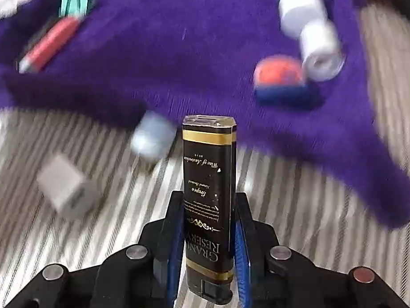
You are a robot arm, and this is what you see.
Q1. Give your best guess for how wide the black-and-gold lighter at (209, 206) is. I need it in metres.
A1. 0.019

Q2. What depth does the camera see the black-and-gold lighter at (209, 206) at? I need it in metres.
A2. 0.099

